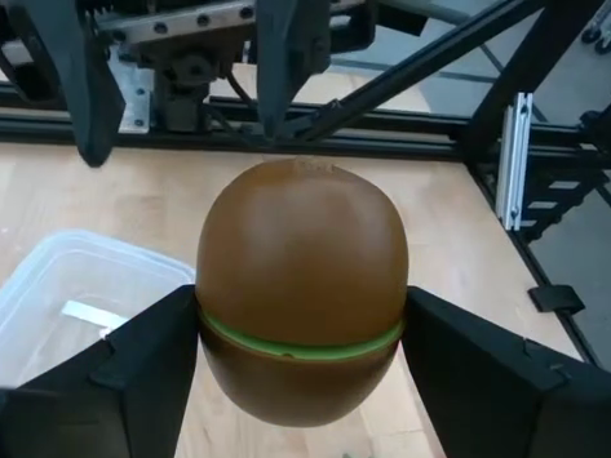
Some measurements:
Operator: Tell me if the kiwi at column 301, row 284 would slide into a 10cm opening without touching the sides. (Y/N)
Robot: Y
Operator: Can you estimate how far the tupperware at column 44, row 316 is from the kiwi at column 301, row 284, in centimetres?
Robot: It comes to 28.7cm.
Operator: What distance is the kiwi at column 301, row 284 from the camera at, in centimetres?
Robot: Maybe 8.1cm.
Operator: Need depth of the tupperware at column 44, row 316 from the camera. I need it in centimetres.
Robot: 30.7cm from the camera.
